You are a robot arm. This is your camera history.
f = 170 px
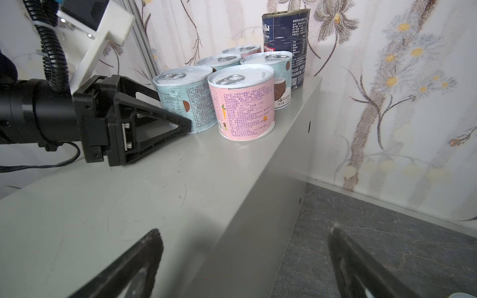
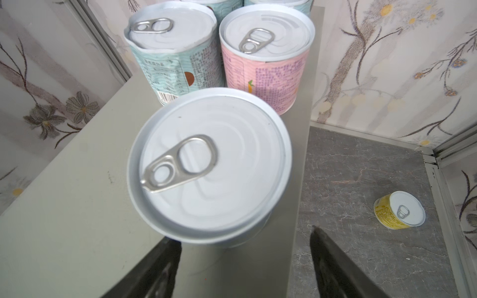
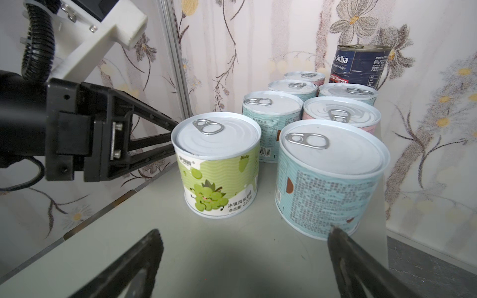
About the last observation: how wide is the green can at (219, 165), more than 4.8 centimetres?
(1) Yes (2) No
(1)
